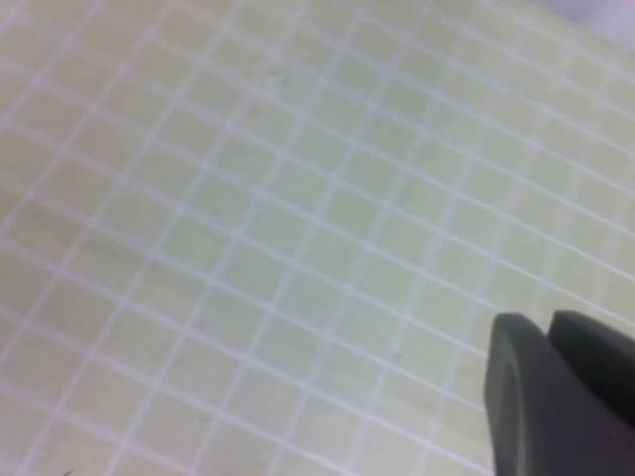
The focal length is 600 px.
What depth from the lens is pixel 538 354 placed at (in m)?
0.098

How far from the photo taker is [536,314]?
0.474 meters
